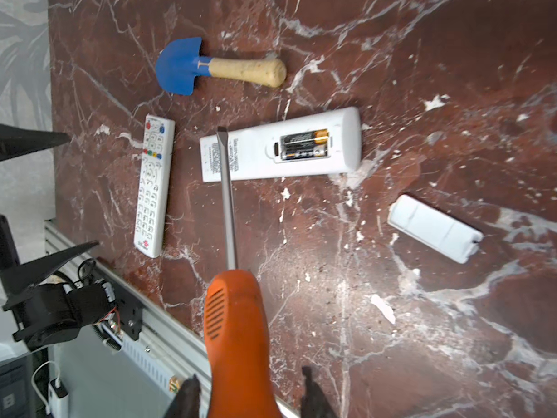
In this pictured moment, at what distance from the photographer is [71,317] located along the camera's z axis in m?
0.451

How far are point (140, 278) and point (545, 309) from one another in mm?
487

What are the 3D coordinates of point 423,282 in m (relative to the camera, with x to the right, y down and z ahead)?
(0.114, 0.056, 0.257)

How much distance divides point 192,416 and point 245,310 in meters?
0.039

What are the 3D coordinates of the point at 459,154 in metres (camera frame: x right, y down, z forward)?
(0.128, -0.036, 0.236)

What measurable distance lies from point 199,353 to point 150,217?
0.193 m

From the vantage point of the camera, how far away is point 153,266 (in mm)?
463

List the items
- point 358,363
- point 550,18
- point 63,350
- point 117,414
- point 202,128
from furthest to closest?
point 63,350 > point 117,414 > point 202,128 > point 358,363 > point 550,18

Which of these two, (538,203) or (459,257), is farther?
(459,257)

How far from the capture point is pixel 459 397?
0.251m

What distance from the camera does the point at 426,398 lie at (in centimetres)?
26.4

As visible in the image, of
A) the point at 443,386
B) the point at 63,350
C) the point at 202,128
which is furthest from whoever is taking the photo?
the point at 63,350

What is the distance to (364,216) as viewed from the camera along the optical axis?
0.277 m

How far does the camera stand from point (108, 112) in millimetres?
485

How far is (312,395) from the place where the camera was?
0.275ft

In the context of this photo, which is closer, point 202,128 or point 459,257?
point 459,257

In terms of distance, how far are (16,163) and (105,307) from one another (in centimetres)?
39.0

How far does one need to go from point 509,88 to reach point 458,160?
0.049m

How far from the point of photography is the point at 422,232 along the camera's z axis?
0.827 ft

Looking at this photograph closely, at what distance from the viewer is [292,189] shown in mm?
313

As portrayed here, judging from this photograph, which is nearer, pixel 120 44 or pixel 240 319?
pixel 240 319

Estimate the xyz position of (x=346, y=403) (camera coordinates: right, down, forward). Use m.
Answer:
(0.065, 0.179, 0.305)

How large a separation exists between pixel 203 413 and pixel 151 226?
0.261 metres
